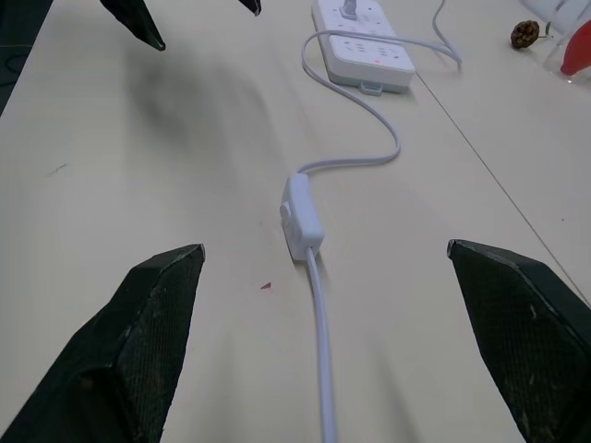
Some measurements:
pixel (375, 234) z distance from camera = 25 cm
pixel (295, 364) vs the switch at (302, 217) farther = The switch at (302, 217)
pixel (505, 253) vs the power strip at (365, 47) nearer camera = Pixel (505, 253)
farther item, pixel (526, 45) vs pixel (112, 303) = Pixel (526, 45)
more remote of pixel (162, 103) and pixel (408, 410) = Pixel (162, 103)
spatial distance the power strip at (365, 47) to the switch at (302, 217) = 27 cm
